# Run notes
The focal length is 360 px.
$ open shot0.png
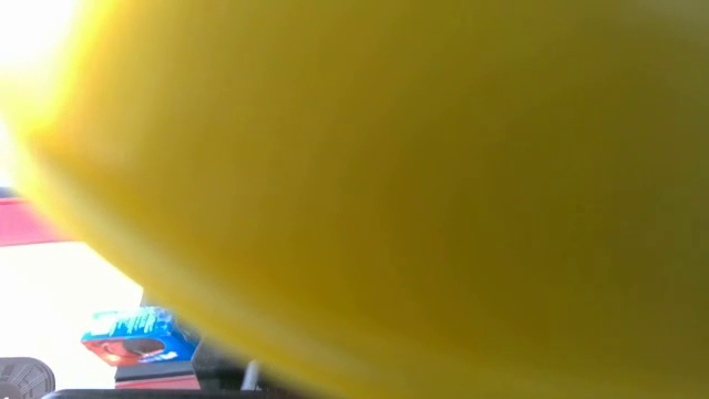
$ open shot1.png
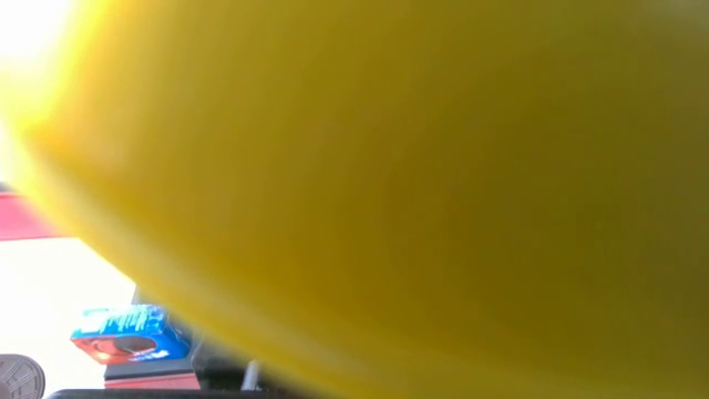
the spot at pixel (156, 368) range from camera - 0.522 metres
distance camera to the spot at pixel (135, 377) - 0.515 metres
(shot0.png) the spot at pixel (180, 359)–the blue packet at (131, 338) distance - 0.077 metres
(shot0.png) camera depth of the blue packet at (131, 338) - 0.489 metres
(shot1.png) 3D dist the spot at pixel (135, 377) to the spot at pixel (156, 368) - 0.029 metres
